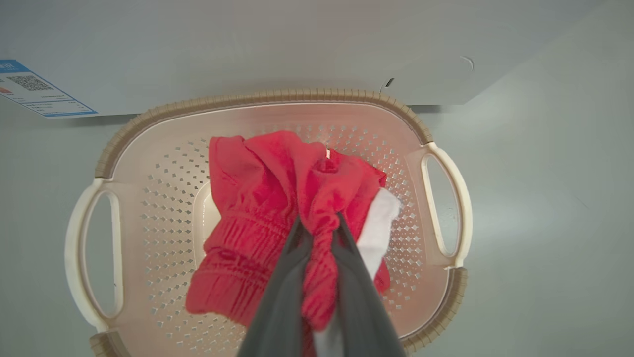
So which is further, the spot at pixel <131, 157> or the spot at pixel <435, 110>? -> the spot at pixel <435, 110>
What depth would a depth sensor at the camera report for the spot at pixel <425, 106>? -> about 0.399 m
